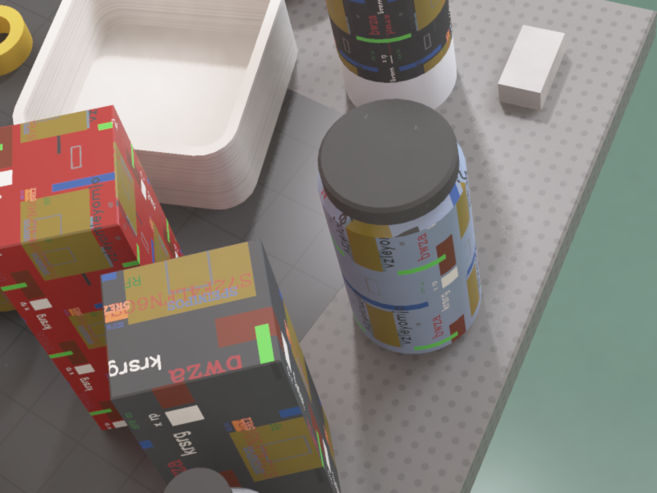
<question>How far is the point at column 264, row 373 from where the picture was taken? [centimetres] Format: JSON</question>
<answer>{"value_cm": 58.0}</answer>
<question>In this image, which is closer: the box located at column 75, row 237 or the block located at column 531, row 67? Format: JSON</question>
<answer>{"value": "box"}</answer>
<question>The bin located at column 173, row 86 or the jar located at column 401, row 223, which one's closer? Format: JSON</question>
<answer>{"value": "jar"}</answer>
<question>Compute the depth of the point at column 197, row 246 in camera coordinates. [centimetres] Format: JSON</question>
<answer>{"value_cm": 85.7}</answer>
